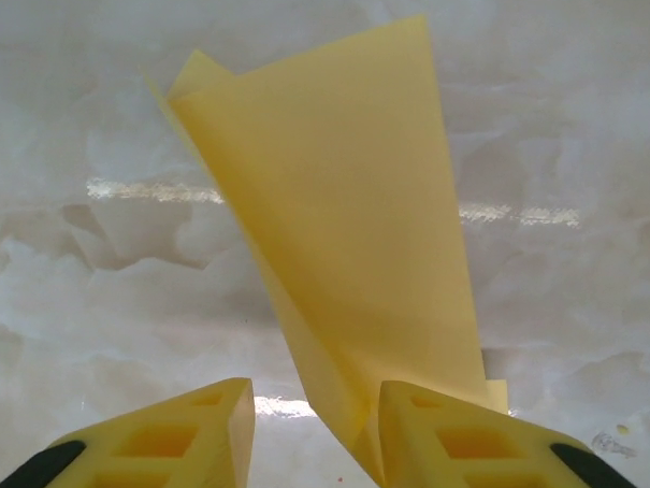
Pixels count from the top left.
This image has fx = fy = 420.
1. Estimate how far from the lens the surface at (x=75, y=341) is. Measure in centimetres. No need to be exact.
13 centimetres
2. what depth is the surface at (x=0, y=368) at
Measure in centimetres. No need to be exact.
13 centimetres
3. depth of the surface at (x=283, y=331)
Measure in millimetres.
129 millimetres
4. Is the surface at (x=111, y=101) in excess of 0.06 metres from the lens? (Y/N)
Y
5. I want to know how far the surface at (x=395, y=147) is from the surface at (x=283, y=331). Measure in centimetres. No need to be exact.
6 centimetres
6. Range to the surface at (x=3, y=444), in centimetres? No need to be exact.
14 centimetres
